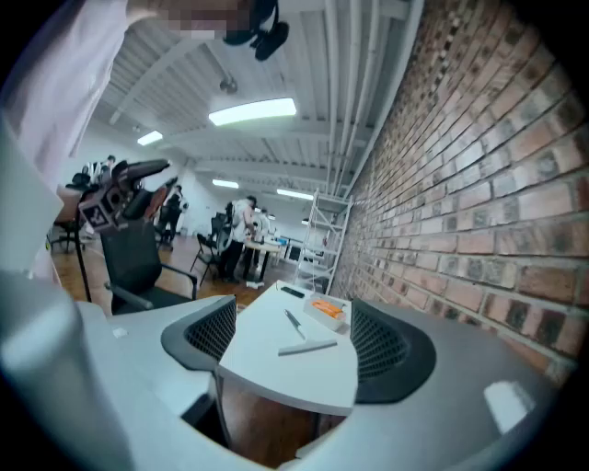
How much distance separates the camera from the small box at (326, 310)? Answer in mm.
637 mm
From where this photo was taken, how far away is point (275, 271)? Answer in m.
3.513 m
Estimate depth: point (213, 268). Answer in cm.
250.5 cm
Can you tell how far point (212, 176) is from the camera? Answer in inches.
167.6 in
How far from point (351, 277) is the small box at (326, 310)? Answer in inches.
27.5 in
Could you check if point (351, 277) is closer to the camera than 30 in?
no
